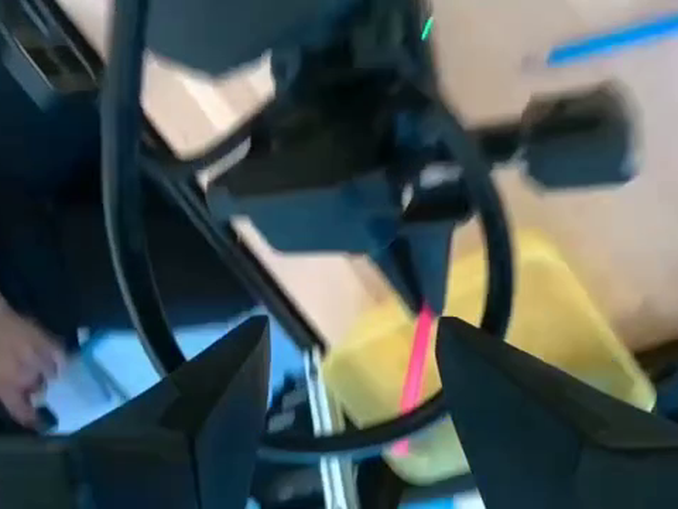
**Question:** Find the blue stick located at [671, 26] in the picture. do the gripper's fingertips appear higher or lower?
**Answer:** Lower.

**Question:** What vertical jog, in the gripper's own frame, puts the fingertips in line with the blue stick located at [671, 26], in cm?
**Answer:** Up: 8.3 cm.

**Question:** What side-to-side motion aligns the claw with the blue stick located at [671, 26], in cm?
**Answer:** Right: 17.5 cm.

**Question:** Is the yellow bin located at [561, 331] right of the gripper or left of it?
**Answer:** Right.

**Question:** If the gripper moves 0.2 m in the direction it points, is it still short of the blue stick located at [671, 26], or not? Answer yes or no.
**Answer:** No.

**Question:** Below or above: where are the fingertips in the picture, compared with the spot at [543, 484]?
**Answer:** Above.

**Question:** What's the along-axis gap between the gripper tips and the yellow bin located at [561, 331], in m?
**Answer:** 0.197 m.

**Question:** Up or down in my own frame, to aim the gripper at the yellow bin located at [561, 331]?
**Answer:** Down.

